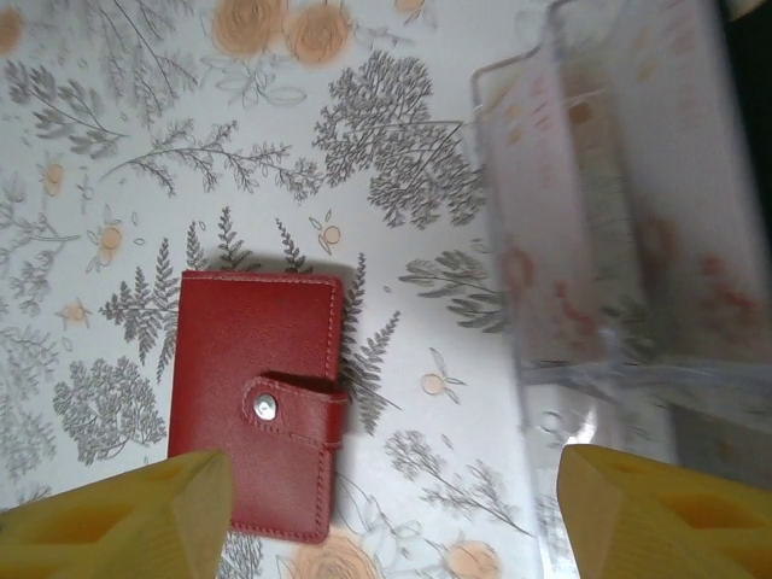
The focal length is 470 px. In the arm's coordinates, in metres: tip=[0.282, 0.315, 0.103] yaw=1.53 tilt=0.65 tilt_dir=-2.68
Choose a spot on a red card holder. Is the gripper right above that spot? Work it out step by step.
Red card holder: pixel (256, 395)
Where the gripper would land: (473, 412)
Offset right in the image ~ -0.080 m
Offset up in the image ~ 0.006 m
Image right, in the arm's axes = (cos(yaw), sin(yaw)) = (cos(1.53), sin(1.53)) = (0.041, 0.999)
Image up, in the arm's axes = (-sin(yaw), cos(yaw)) = (-0.999, 0.041)
Move = offset right * image right + offset up * image up = -0.080 * (0.041, 0.999) + 0.006 * (-0.999, 0.041) = (-0.009, -0.080) m
Target = tip + move = (0.282, 0.315) + (-0.009, -0.080) = (0.273, 0.235) m
Length of the move = sqrt((-0.009)**2 + (-0.080)**2) = 0.081 m
Lined up (within 0.02 m)? 0.081 >= 0.02, so no
